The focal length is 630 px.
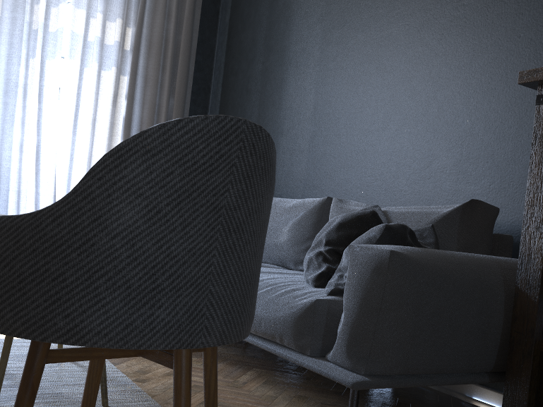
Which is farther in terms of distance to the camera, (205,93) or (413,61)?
(205,93)

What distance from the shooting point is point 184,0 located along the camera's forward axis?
15.9 ft

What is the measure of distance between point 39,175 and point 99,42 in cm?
104

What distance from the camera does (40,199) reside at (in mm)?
4275

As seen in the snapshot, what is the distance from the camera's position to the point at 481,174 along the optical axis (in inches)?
102

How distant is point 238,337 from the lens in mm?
1335

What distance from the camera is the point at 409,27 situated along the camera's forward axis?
310 centimetres

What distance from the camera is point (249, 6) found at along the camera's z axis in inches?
186

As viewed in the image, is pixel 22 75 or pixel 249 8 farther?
pixel 249 8

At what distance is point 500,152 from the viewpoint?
2512 mm

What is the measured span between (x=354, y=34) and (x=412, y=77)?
1.99 ft

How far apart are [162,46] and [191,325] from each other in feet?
12.5

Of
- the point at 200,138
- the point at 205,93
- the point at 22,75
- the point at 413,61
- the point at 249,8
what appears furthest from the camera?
the point at 205,93

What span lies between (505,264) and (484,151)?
72 cm

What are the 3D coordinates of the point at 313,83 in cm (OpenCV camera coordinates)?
(25, -73, 382)

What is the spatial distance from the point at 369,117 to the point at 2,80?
98.1 inches

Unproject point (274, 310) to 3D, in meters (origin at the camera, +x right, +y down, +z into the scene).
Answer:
(0.01, 0.35, 2.07)

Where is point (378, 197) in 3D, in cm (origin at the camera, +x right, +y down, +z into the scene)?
(54, -3, 314)

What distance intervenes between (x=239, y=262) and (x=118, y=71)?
3.60m

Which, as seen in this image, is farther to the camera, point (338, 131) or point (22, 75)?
point (22, 75)

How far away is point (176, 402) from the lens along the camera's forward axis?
4.08 feet

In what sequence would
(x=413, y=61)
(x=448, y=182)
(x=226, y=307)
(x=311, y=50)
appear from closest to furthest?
(x=226, y=307), (x=448, y=182), (x=413, y=61), (x=311, y=50)

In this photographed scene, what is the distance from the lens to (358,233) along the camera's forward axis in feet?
7.16
